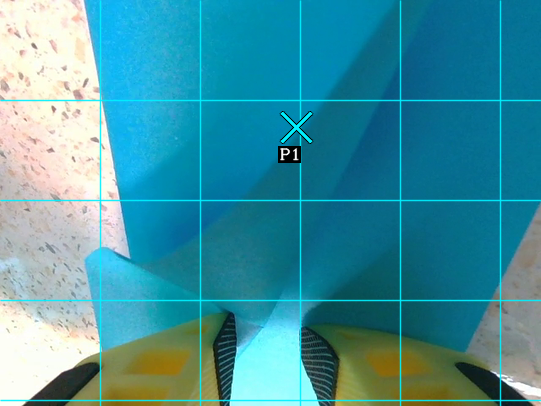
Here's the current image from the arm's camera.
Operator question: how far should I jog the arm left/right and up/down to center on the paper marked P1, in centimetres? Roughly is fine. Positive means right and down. [0, -6]
